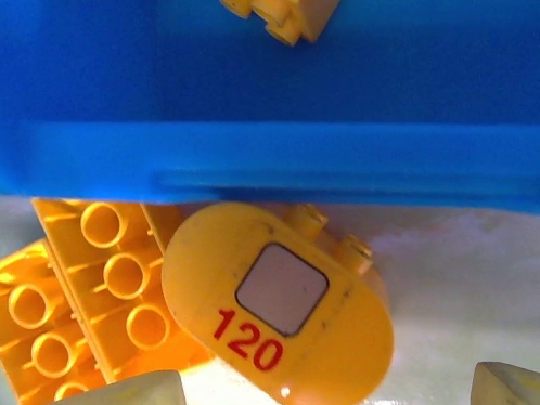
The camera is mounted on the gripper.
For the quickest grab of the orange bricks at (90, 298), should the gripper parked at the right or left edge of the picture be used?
Left
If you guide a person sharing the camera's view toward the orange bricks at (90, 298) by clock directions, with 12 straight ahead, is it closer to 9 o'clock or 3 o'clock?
9 o'clock
